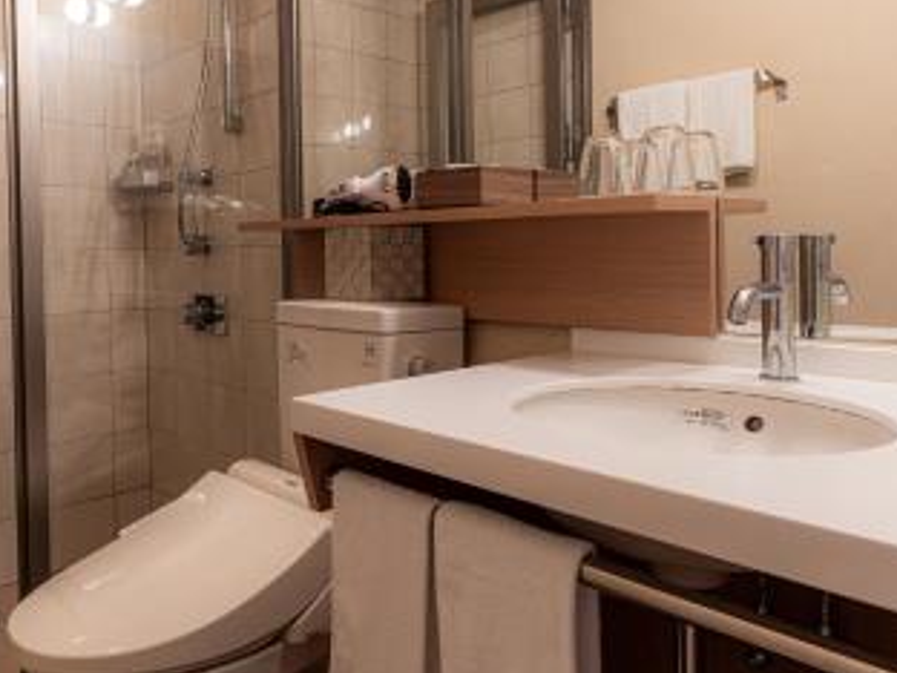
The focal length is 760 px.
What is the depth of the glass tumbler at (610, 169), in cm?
137.8
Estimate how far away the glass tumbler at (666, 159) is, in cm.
132.8
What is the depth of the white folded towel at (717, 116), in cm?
128.9
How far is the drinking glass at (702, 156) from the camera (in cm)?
128.7
